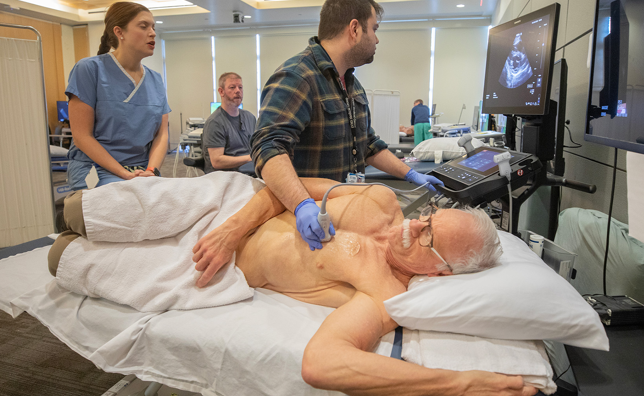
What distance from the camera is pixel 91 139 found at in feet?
6.26

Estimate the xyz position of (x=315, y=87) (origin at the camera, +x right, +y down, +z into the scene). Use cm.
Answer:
(-3, -41, 156)

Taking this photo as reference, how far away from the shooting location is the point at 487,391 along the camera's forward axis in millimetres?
896

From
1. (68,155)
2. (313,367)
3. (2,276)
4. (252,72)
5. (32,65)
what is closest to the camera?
(313,367)

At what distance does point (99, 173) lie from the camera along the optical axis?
1.93 m

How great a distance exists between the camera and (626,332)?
1001mm

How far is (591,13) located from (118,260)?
2.06 metres

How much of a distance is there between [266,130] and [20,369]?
1636 millimetres

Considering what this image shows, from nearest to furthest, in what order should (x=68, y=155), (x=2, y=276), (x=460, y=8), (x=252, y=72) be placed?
(x=2, y=276)
(x=68, y=155)
(x=460, y=8)
(x=252, y=72)

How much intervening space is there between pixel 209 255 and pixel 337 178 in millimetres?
647

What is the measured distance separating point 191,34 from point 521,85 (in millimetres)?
10074

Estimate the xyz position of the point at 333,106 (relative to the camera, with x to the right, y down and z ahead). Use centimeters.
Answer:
(5, -35, 162)

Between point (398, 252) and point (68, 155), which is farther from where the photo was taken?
point (68, 155)

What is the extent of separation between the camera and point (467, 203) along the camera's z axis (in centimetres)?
154

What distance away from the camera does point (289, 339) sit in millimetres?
1067

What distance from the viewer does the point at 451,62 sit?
29.5ft

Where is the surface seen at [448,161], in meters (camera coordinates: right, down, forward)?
(0.55, -0.16, 1.83)

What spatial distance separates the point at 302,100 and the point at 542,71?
3.15 feet

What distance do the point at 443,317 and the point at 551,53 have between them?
3.83ft

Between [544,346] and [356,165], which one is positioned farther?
[356,165]

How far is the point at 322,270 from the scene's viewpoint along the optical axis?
1268 millimetres

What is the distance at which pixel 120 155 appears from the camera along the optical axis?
2.02 metres
